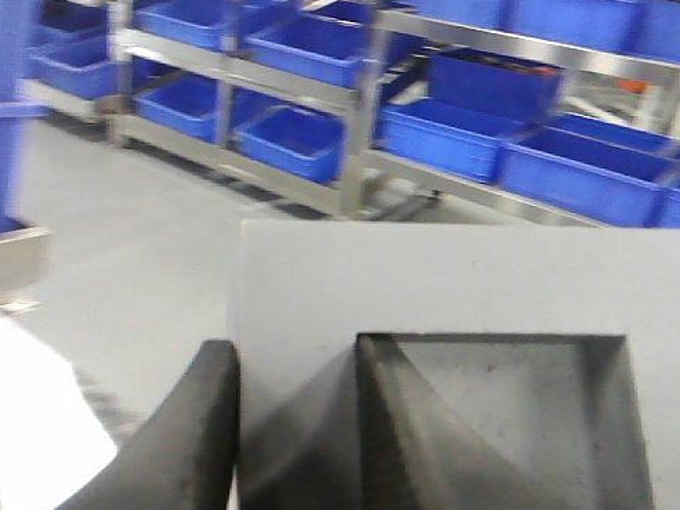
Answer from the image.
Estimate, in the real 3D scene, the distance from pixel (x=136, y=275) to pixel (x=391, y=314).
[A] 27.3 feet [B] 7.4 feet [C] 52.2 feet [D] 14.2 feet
[B] 7.4 feet
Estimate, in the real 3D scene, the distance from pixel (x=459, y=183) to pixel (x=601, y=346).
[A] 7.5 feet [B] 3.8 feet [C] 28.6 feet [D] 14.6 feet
[A] 7.5 feet
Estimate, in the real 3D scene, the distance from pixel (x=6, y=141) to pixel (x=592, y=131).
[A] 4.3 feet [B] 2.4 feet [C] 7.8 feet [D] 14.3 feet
[C] 7.8 feet
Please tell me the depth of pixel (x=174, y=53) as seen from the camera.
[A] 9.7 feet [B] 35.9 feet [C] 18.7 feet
[A] 9.7 feet
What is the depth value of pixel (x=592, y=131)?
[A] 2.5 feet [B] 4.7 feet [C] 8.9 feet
[C] 8.9 feet
